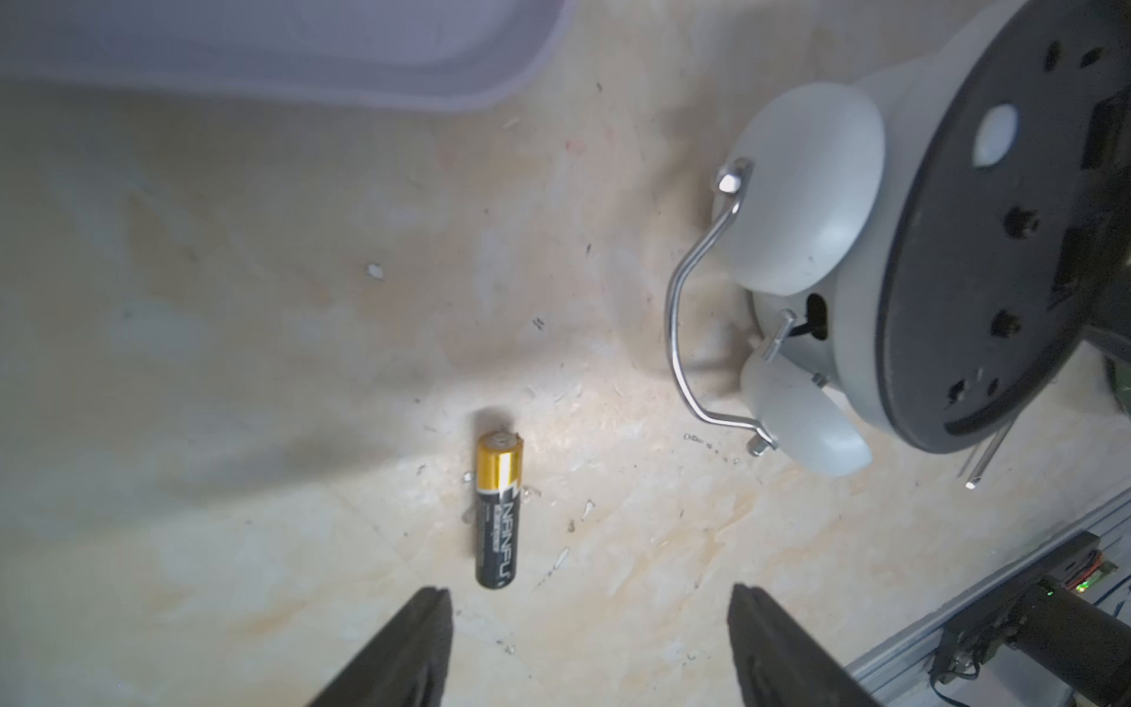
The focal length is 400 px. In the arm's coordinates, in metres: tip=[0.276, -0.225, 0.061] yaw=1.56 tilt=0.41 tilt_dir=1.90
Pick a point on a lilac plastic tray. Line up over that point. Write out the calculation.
Lilac plastic tray: at (422, 55)
Going straight down, the gripper lands at: (525, 483)
Offset right in the image ≈ -0.020 m
Offset up in the image ≈ 0.111 m
Image right, in the arm's axes = (cos(yaw), sin(yaw)) = (cos(1.56), sin(1.56)) = (0.011, 1.000)
Image up, in the arm's axes = (-sin(yaw), cos(yaw)) = (-1.000, 0.011)
Move = offset right * image right + offset up * image up = -0.020 * (0.011, 1.000) + 0.111 * (-1.000, 0.011) = (-0.111, -0.019) m
New position = tip + move = (0.276, -0.225) + (-0.111, -0.019) = (0.165, -0.244) m
Distance to move = sqrt((-0.111)^2 + (-0.019)^2) = 0.113 m
Lined up already (within 0.02 m)? 0.113 >= 0.02, so no
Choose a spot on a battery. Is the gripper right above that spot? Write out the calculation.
Battery: at (500, 445)
Going straight down, the gripper lands at: (525, 483)
Offset right in the image ≈ -0.009 m
Offset up in the image ≈ 0.021 m
Image right, in the arm's axes = (cos(yaw), sin(yaw)) = (cos(1.56), sin(1.56)) = (0.011, 1.000)
Image up, in the arm's axes = (-sin(yaw), cos(yaw)) = (-1.000, 0.011)
Move = offset right * image right + offset up * image up = -0.009 * (0.011, 1.000) + 0.021 * (-1.000, 0.011) = (-0.021, -0.009) m
New position = tip + move = (0.276, -0.225) + (-0.021, -0.009) = (0.255, -0.234) m
Distance to move = sqrt((-0.021)^2 + (-0.009)^2) = 0.023 m
Lined up (within 0.02 m)? 0.023 >= 0.02, so no
